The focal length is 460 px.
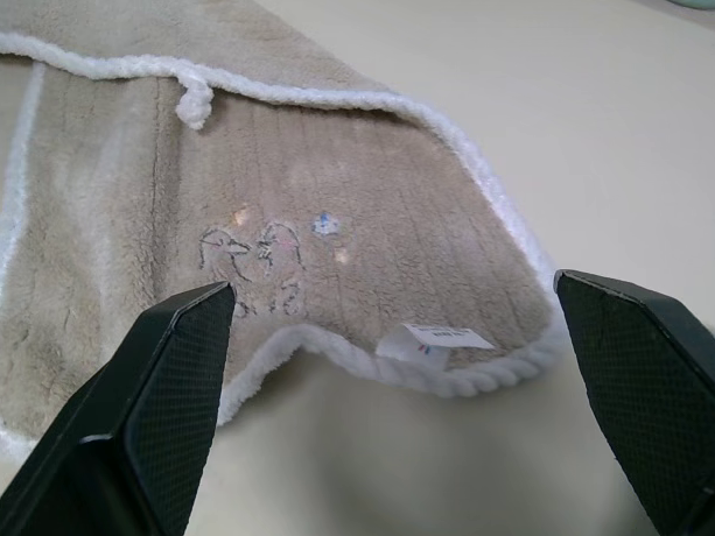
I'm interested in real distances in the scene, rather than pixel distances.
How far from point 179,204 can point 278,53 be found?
126 mm

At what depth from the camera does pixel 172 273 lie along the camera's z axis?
16.4cm

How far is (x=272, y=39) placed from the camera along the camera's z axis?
0.896 feet

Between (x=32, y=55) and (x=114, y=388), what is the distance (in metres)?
0.26

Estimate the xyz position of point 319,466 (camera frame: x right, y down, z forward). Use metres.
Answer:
(-0.011, 0.056, 0.130)

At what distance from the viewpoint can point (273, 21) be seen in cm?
28.8

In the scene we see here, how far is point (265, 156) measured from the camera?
208 millimetres

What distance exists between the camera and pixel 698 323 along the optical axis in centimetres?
7.0

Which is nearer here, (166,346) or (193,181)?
(166,346)

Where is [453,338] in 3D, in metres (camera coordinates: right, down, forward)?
(0.032, 0.024, 0.156)

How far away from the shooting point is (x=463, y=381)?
0.480 ft

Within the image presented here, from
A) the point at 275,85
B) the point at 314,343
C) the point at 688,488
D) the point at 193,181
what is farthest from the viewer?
the point at 275,85

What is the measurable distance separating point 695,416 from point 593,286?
32mm

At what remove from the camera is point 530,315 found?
0.16 metres

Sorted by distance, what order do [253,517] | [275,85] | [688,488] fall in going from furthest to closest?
[275,85]
[253,517]
[688,488]

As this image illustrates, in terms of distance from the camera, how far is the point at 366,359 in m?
0.15

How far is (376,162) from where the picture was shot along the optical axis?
21.1 centimetres

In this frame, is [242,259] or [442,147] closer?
[242,259]

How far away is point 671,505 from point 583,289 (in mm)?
40

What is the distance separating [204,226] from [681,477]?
0.16m

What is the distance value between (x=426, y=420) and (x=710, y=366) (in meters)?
0.09

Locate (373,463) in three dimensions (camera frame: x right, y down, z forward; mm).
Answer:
(5, 56, 132)
